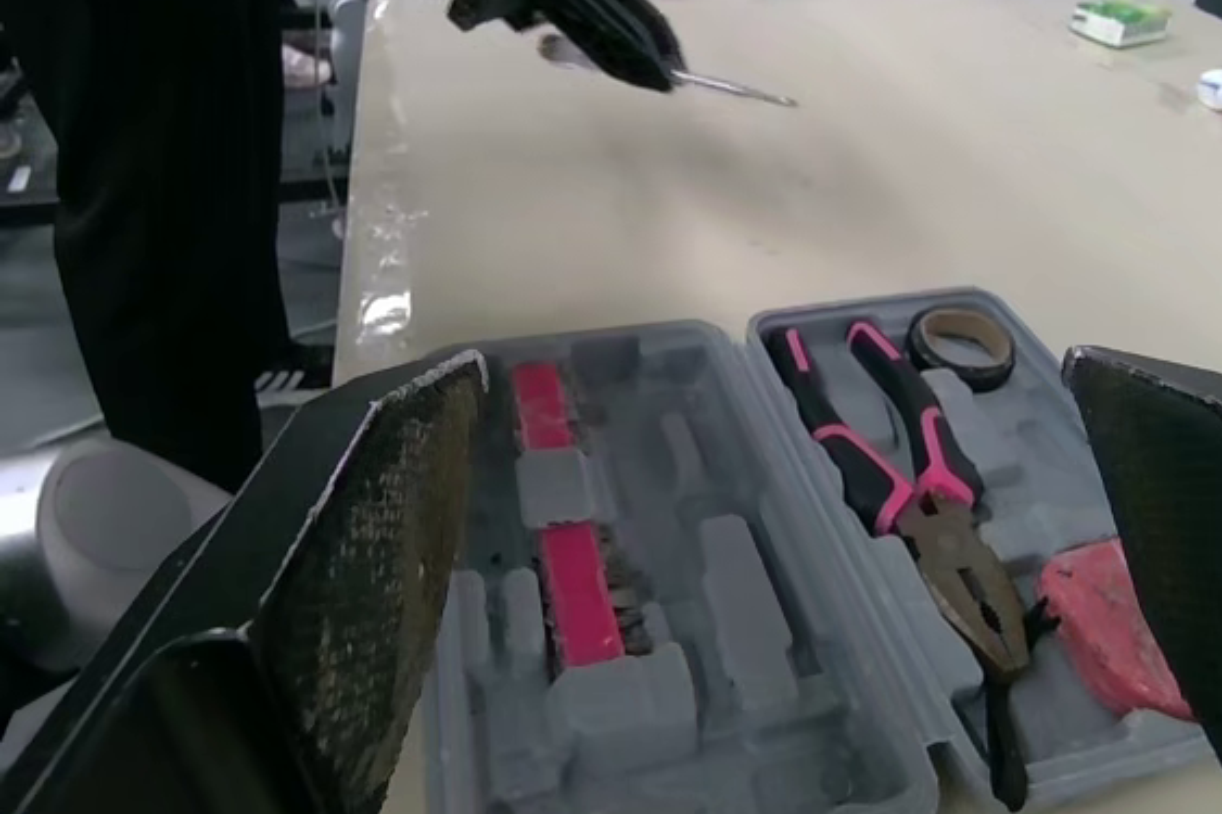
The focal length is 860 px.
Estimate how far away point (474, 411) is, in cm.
10.0
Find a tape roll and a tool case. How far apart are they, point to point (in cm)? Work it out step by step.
Tape roll: at (943, 326), depth ≈ 35.0 cm
Tool case: at (797, 700), depth ≈ 23.1 cm
Difference across the image ≈ 12.5 cm
Depth difference = 35.0 − 23.1 = 11.9 cm
Distance = √(difference across the image² + depth difference²) = √(12.5² + 11.9²) = 17.3 cm
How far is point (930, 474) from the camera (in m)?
0.283
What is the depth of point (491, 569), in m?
0.256
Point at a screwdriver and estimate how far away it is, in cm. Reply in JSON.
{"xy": [556, 48], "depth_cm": 42.2}
